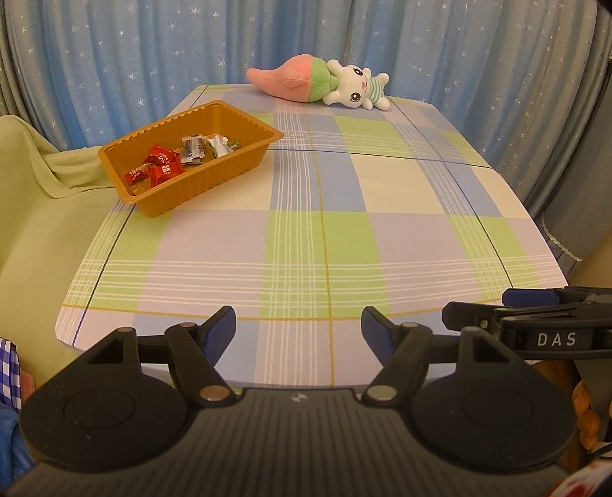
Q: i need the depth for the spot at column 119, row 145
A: 42.2 centimetres.
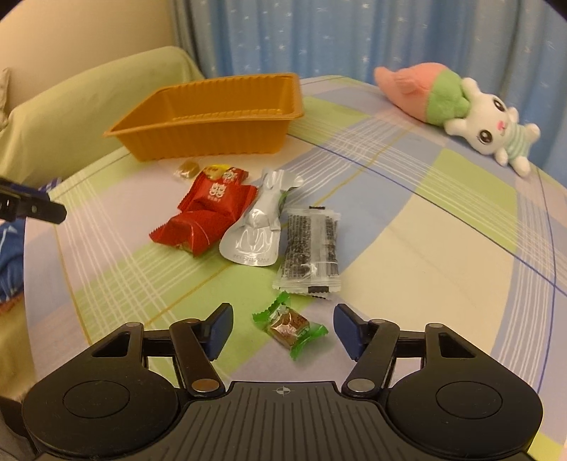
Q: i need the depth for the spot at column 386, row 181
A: 29.4 centimetres.
